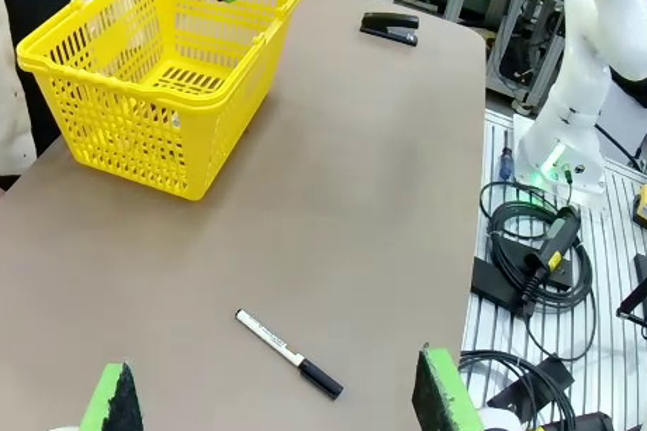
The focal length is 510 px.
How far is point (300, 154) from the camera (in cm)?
71.0
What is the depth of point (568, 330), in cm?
70.8
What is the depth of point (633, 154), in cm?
190.6
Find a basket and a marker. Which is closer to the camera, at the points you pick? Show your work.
Basket: pixel (145, 48), depth ~ 75.7 cm
Marker: pixel (311, 372), depth ~ 49.1 cm
Compare the depths: 49.1 < 75.7
Closer to the camera: marker
